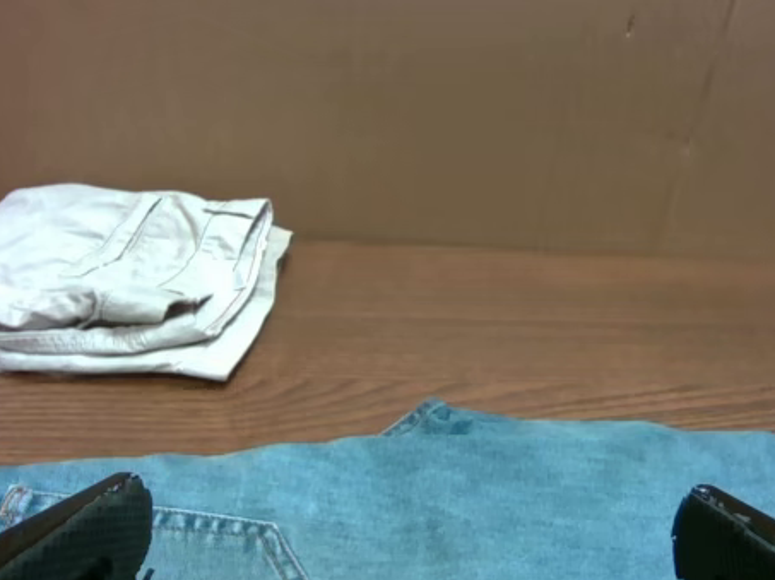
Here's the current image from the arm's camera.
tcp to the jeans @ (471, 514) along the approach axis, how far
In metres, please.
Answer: 0.153 m more.
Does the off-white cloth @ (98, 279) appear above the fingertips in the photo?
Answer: Yes.
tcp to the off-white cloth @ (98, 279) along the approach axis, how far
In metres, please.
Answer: 0.313 m more.
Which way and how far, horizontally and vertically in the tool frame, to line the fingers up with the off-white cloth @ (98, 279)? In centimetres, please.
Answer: It's 24.1 cm to the left and 9.1 cm down in the gripper's frame.
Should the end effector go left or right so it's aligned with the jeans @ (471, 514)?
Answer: Right, as far as I can tell.
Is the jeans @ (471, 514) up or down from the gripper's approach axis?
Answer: In the end effector's frame, the vertical direction toward the jeans @ (471, 514) is down.
